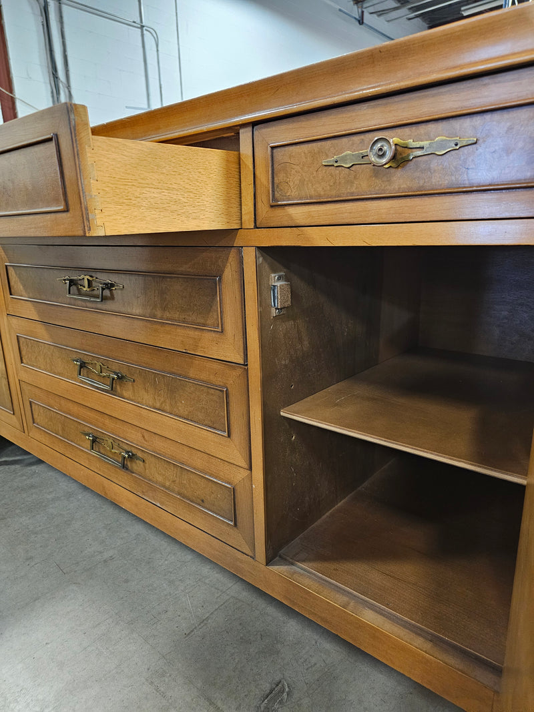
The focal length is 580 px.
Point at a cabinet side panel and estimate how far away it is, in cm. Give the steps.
Pixel: (311, 368)
Opposite edges: (268, 560), (326, 250)
Apparent size = sqrt((326 - 268)^2 + (560 - 250)^2) = 315 px
Physical size ≈ 48.7 cm
Distance = focal length * physical size / apparent size = 580 * 48.7 / 315 = 89.7 cm
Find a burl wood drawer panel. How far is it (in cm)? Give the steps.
Pixel: (141, 385)
Opposite edges: (13, 340), (247, 424)
Apparent size = sqrt((247 - 13)^2 + (424 - 340)^2) = 249 px
Physical size ≈ 41.3 cm
Distance = focal length * physical size / apparent size = 580 * 41.3 / 249 = 96.2 cm
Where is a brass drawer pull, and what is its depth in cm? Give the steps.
Pixel: (391, 153)
Opposite edges: (322, 163), (475, 140)
Apparent size = sqrt((475 - 322)^2 + (163 - 140)^2) = 155 px
Physical size ≈ 16.7 cm
Distance = focal length * physical size / apparent size = 580 * 16.7 / 155 = 62.5 cm
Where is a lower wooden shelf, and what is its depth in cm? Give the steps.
Pixel: (425, 556)
Opposite edges: (333, 510), (508, 604)
Apparent size = sqrt((508 - 333)^2 + (604 - 510)^2) = 199 px
Physical size ≈ 30.2 cm
Distance = focal length * physical size / apparent size = 580 * 30.2 / 199 = 88.0 cm
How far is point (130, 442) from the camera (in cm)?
104.3
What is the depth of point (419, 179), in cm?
62.8
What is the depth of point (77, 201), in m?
0.648
